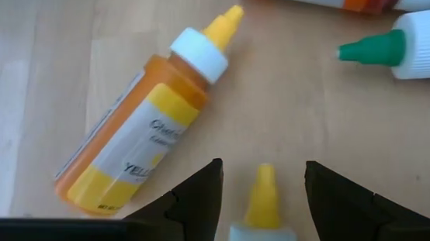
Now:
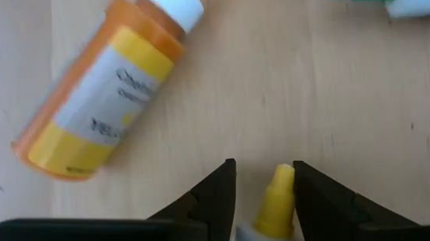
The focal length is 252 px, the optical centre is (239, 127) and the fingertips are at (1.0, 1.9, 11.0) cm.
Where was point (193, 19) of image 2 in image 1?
[218, 73]
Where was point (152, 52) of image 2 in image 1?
[181, 103]
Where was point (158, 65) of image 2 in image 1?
[186, 114]
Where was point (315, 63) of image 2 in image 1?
[327, 114]
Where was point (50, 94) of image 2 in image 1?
[89, 139]
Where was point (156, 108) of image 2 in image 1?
[180, 148]
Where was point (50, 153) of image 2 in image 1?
[83, 191]
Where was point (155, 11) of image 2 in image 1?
[185, 67]
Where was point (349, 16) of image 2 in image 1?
[358, 75]
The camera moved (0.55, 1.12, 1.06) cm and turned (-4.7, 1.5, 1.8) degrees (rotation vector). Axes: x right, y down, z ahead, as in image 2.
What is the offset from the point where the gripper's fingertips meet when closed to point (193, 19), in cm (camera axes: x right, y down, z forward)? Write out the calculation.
Same point in image 1: (218, 73)
Lens distortion: small
Corrected for the turn = (218, 73) rotated by (4.7, -1.5, -1.8) degrees = (209, 52)
Parallax in y = 52 - 19 = 33 px
Pixels from centre = 52 - 127 = -75 px
Depth = (focal length * move down - pixels from centre * move ahead) / parallax = (252 * 1.12 - (-75) * 1.06) / 33 = (282.24 - (-79.5)) / 33 = 361.74 / 33 = 11.0 cm
Right of the camera = (x - centre x) * depth / focal length = (193 - 239) * 11.0 / 252 = -2.0 cm
Down from the camera = (y - centre y) * depth / focal length = (19 - 127) * 11.0 / 252 = -4.7 cm
From the fingertips = (right, down, depth) - fingertips = (-2.0, -4.7, 11.0) - (1.0, 1.9, 11.0) = (-3.0, -6.6, 0.0) cm
Would closing now pinch that exact spot? no
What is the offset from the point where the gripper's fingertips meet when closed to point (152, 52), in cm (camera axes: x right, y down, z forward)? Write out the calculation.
Same point in image 1: (181, 103)
Lens distortion: small
Corrected for the turn = (181, 103) rotated by (4.7, -1.5, -1.8) degrees = (172, 84)
Parallax in y = 84 - 52 = 32 px
Pixels from centre = 84 - 127 = -43 px
Depth = (focal length * move down - pixels from centre * move ahead) / parallax = (252 * 1.12 - (-43) * 1.06) / 32 = (282.24 - (-45.58)) / 32 = 327.82 / 32 = 10.2 cm
Right of the camera = (x - centre x) * depth / focal length = (152 - 239) * 10.2 / 252 = -3.5 cm
Down from the camera = (y - centre y) * depth / focal length = (52 - 127) * 10.2 / 252 = -3.0 cm
From the fingertips = (right, down, depth) - fingertips = (-3.5, -3.0, 10.2) - (1.0, 1.9, 11.0) = (-4.5, -4.9, -0.8) cm
Would closing now pinch that exact spot? no
